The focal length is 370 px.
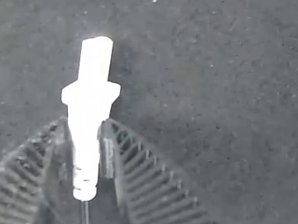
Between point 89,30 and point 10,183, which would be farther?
point 89,30

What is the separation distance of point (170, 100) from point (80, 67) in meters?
0.035

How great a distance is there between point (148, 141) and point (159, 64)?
28 mm

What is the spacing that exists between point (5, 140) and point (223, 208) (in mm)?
83

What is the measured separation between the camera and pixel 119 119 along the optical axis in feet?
0.436

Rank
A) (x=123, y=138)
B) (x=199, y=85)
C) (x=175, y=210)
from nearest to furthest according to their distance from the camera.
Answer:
(x=175, y=210)
(x=123, y=138)
(x=199, y=85)

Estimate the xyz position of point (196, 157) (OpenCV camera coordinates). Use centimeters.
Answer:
(1.7, 1.6, 14.0)

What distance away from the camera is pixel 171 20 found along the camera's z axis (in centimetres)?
13.1

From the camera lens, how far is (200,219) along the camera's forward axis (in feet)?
0.294

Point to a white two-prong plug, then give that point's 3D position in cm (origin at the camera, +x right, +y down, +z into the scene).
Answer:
(92, 83), at (-1.8, -0.9, 11.7)

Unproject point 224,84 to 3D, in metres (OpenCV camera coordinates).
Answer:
(0.027, -0.010, 0.138)

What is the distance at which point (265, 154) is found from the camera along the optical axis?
5.72 inches

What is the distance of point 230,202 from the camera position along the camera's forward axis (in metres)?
0.145

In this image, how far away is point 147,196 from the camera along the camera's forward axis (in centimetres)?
9.5

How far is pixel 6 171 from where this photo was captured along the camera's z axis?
0.317ft

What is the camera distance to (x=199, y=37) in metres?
0.134

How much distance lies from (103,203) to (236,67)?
6.8 cm

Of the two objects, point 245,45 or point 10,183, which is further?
point 245,45
